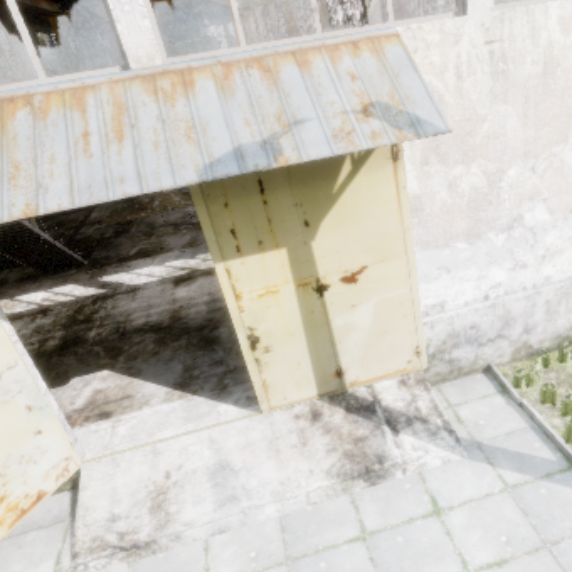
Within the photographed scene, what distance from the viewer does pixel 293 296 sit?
808 cm

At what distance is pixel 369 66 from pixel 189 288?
9.21m

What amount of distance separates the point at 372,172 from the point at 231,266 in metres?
2.33

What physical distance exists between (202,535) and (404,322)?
14.1 ft

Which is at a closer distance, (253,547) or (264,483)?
(253,547)

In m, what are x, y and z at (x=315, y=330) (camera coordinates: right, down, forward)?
(0.48, 0.71, 8.32)

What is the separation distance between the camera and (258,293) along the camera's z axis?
8003 millimetres

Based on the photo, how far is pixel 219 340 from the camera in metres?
11.6

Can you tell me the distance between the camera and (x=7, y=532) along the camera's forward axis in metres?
7.58

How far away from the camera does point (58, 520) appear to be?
8220 millimetres

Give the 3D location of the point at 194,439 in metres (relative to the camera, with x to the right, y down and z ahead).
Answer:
(-1.40, 2.45, 8.60)

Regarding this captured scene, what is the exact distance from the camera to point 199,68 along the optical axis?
683cm

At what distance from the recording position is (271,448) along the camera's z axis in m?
8.12

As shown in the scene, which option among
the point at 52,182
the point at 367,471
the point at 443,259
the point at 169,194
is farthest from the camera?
the point at 169,194

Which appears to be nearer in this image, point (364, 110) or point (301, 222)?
point (364, 110)

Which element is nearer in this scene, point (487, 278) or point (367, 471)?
point (367, 471)

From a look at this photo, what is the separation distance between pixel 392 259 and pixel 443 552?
4.19 metres

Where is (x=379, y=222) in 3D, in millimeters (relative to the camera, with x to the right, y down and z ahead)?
(1376, -879, 7830)

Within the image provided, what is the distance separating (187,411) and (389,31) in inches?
254

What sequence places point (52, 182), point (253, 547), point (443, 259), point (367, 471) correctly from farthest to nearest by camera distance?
point (443, 259), point (367, 471), point (253, 547), point (52, 182)

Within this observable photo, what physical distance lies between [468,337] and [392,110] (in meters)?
4.22

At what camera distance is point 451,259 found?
818 cm

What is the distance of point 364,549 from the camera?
20.4 ft
